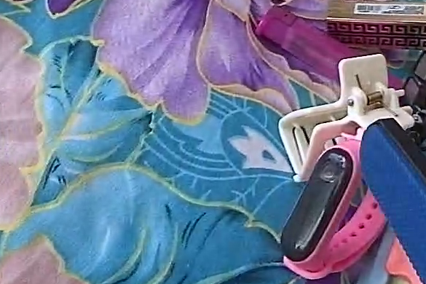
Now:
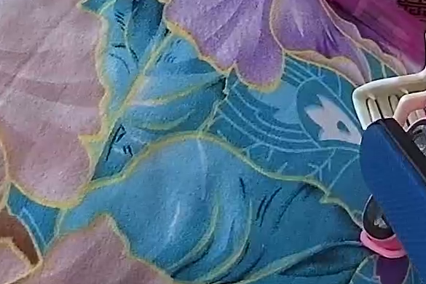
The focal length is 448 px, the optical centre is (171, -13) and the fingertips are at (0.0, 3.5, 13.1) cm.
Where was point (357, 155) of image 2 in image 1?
[284, 180]
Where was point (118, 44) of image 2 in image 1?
[54, 85]
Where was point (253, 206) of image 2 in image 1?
[179, 229]
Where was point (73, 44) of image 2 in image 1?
[15, 85]
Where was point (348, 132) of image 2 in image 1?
[273, 159]
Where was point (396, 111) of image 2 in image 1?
[313, 139]
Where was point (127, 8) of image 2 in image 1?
[63, 52]
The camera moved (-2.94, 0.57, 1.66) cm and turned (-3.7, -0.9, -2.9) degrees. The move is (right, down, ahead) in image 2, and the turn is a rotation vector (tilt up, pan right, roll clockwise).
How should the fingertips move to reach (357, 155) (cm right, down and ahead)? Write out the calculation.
Same point in image 1: (284, 180)
Lens distortion: too large to triangulate
Estimated depth ≈ 16.3 cm
Right of the camera ≈ 7.6 cm
Down from the camera ≈ 6.9 cm
Offset = (right, down, depth) − fingertips = (7.6, 6.9, 16.3) − (0.0, 3.5, 13.1) = (7.6, 3.4, 3.2) cm
Between the fingers? no
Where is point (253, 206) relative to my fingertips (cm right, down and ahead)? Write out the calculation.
Same point in image 1: (179, 229)
Lens distortion: too large to triangulate
Estimated depth ≈ 14.9 cm
Right of the camera ≈ 3.0 cm
Down from the camera ≈ 8.0 cm
Offset = (right, down, depth) − fingertips = (3.0, 8.0, 14.9) − (0.0, 3.5, 13.1) = (3.0, 4.5, 1.8) cm
Between the fingers? no
